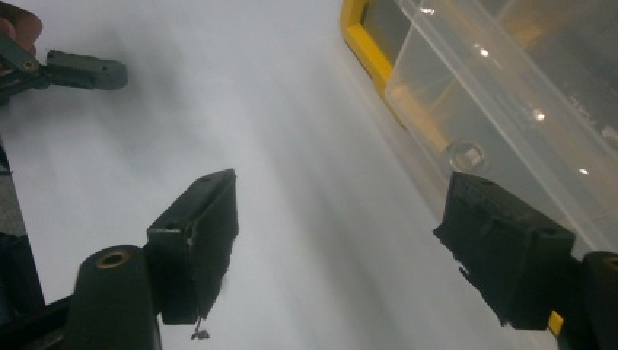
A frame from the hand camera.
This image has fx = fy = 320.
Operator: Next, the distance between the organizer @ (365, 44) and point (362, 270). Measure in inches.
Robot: 8.4 in.
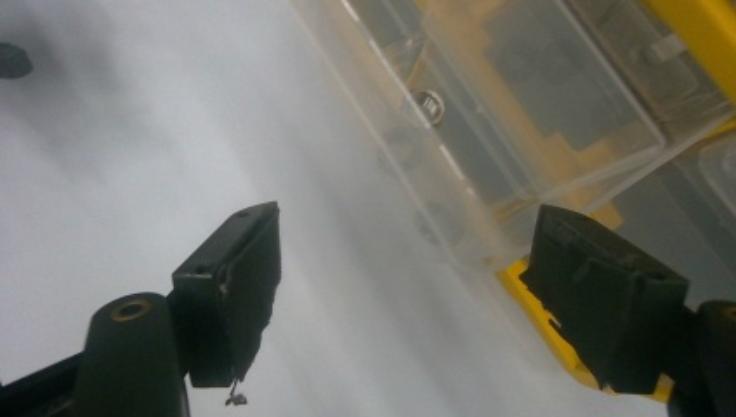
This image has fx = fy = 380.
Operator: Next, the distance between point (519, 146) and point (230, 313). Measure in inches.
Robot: 7.3 in.
